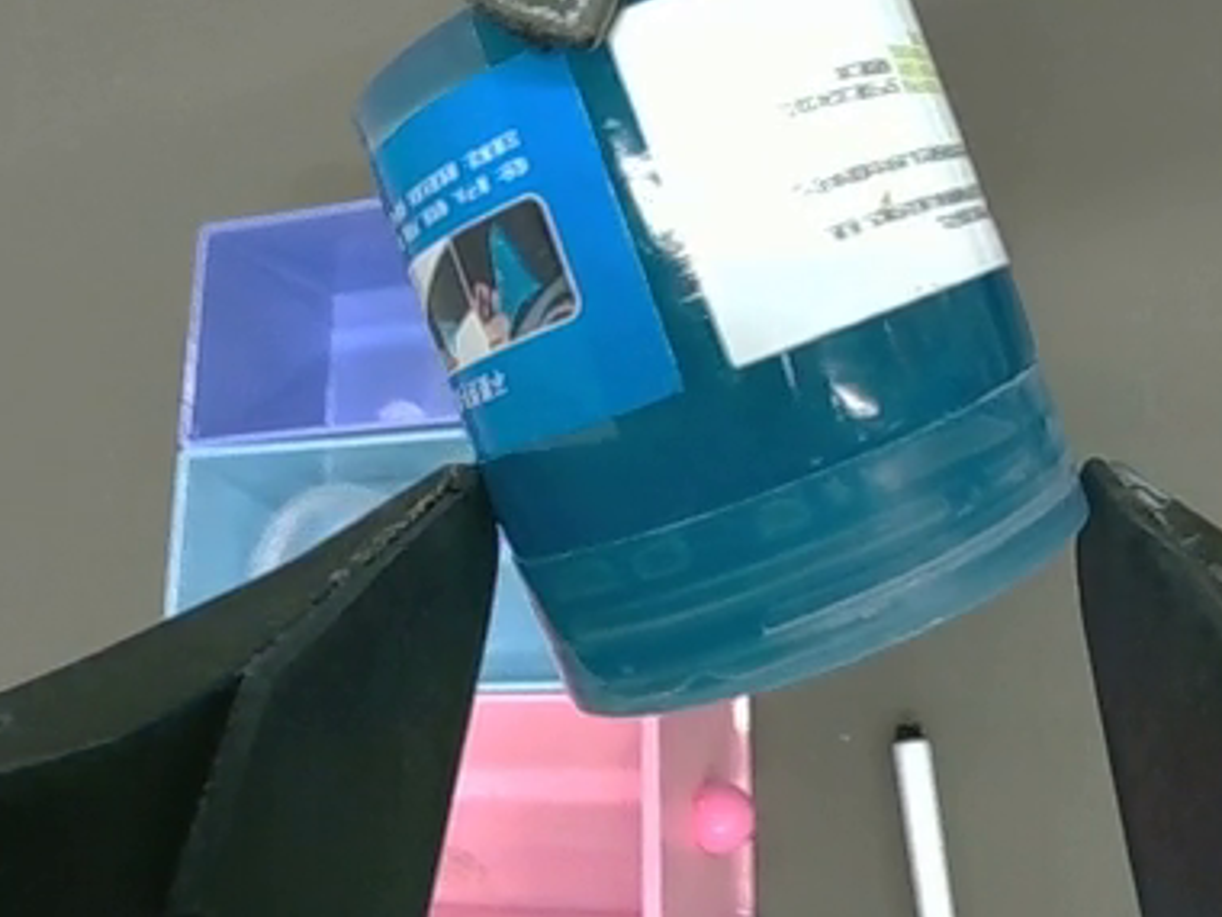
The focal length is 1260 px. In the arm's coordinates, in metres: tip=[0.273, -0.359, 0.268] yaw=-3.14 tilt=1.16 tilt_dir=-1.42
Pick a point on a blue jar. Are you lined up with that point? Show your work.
Blue jar: pixel (702, 242)
Where the gripper would land, going straight down: (780, 494)
Gap right in the picture ≈ 0.006 m (measured in the arm's xy plane; from this camera angle, the point appears left of the landing spot)
Gap up in the picture ≈ 0.018 m
Picture right, in the arm's axes = (cos(yaw), sin(yaw)) = (cos(-3.14), sin(-3.14)) = (-1.000, -0.002)
Picture up, in the arm's axes = (-sin(yaw), cos(yaw)) = (0.002, -1.000)
Move = gap right * picture right + gap up * picture up = 0.006 * (-1.000, -0.002) + 0.018 * (0.002, -1.000) = (-0.006, -0.018) m
Target = tip + move = (0.273, -0.359) + (-0.006, -0.018) = (0.267, -0.377) m
Distance to move = sqrt((-0.006)^2 + (-0.018)^2) = 0.019 m
Lined up (within 0.02 m)? 0.019 < 0.02, so yes
